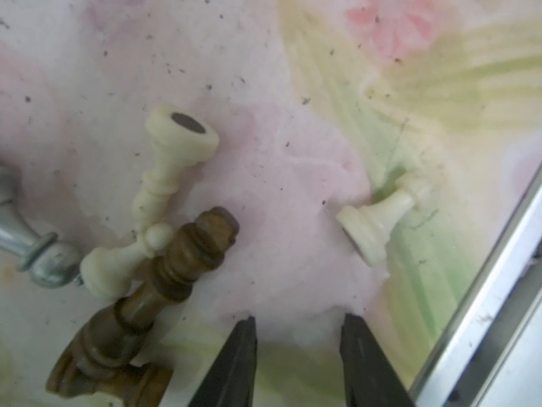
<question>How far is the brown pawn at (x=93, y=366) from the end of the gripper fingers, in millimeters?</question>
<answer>Around 59 millimeters to the brown pawn at (x=93, y=366).</answer>
